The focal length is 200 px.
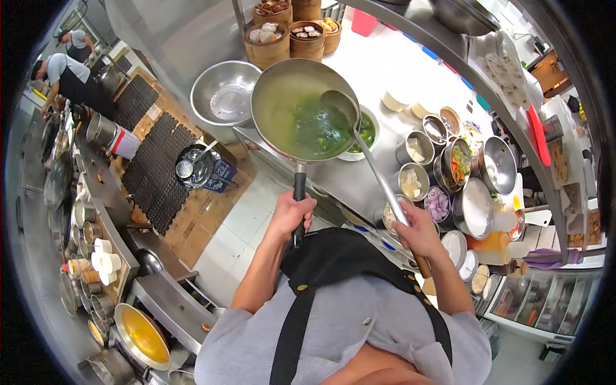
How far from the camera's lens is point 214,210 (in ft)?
4.53

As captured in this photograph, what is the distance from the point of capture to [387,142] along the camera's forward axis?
26.25 inches

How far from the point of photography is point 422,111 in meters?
0.67

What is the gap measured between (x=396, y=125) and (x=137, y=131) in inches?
88.89

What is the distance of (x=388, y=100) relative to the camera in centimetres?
69.6

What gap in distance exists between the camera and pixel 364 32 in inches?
66.46

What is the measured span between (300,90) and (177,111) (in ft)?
5.48

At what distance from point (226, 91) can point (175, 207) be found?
1.20 m

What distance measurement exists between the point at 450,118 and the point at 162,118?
2.21 metres

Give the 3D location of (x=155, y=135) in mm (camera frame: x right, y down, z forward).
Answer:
(-1454, -495, 1416)

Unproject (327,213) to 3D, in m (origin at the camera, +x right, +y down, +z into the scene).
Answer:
(0.094, 0.132, 1.018)

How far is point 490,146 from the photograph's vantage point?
48.0 centimetres

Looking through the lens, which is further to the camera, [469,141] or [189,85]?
[469,141]

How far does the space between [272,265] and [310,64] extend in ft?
1.55

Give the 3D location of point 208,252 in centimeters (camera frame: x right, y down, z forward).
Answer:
(-78.1, 50.3, 133.5)

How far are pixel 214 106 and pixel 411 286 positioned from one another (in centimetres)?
72.8

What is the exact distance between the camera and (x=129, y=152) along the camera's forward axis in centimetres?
132.2

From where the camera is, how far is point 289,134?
50.9 centimetres

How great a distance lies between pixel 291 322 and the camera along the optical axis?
0.19 metres
